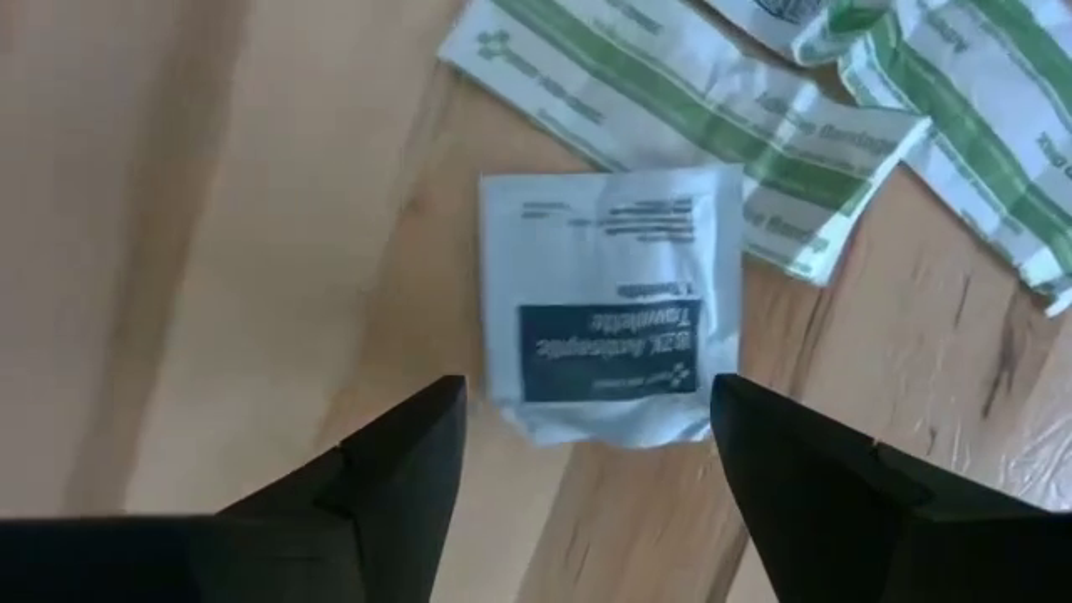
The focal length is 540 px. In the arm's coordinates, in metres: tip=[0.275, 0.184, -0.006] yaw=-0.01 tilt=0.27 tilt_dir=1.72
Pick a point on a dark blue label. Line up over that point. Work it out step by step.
Dark blue label: at (612, 319)
Where the gripper would land: (598, 393)
Offset right in the image ≈ 0.003 m
Offset up in the image ≈ 0.015 m
Image right, in the arm's axes = (cos(yaw), sin(yaw)) = (cos(-0.01), sin(-0.01)) = (1.000, -0.010)
Image up, in the arm's axes = (-sin(yaw), cos(yaw)) = (0.010, 1.000)
Move = offset right * image right + offset up * image up = 0.003 * (1.000, -0.010) + 0.015 * (0.010, 1.000) = (0.003, 0.015) m
New position = tip + move = (0.275, 0.184) + (0.003, 0.015) = (0.278, 0.199) m
Distance to move = sqrt(0.003^2 + 0.015^2) = 0.015 m
Lined up to begin with (within 0.02 m)? 0.015 < 0.02, so yes
